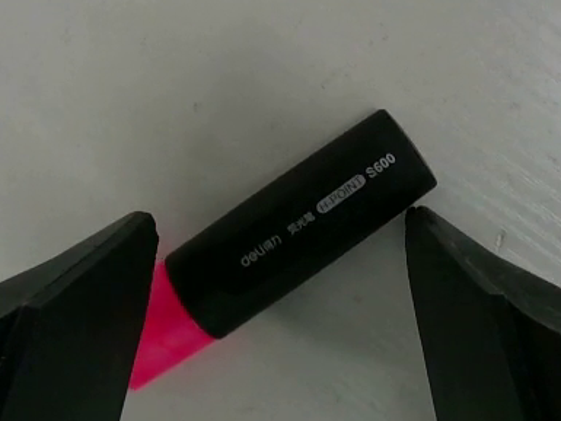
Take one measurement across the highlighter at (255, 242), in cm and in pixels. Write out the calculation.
Real size ≈ 2.5 cm
Edge pixels: (233, 210), (289, 290)
Size in the image = √((289 - 233)² + (290 - 210)²) = 98 px
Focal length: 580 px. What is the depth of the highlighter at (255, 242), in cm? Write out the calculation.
Depth = focal length × real size / size in the image = 580 × 2.5 / 98 = 14.8 cm
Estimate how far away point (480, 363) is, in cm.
8.9
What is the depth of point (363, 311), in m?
0.155
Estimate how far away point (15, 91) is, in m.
0.181
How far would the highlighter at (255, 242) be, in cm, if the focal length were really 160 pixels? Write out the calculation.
Depth = focal length × real size / size in the image = 160 × 2.5 / 98 = 4.1 cm
